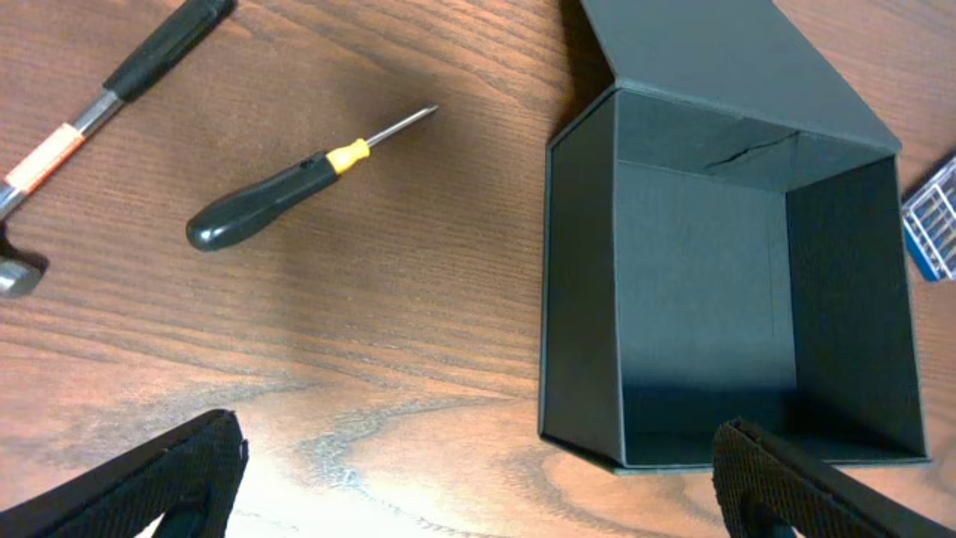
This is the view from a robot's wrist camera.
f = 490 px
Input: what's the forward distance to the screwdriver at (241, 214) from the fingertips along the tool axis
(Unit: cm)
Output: 15.3
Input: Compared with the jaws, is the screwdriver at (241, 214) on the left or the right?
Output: left
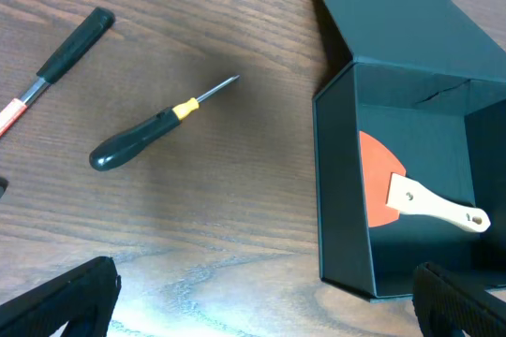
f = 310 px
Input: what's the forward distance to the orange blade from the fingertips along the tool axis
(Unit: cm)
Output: 20.9
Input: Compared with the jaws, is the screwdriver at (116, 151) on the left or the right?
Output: left
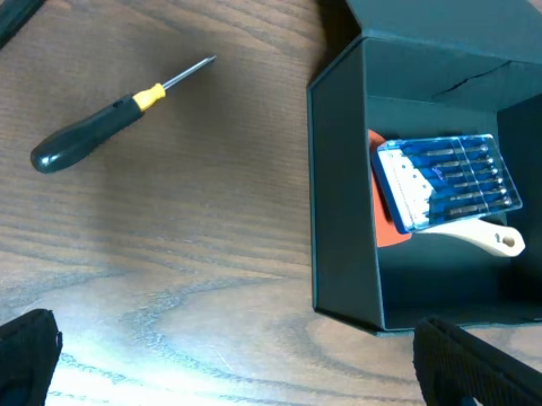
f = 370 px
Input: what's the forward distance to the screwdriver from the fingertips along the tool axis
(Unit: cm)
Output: 15.6
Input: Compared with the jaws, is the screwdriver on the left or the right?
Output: left
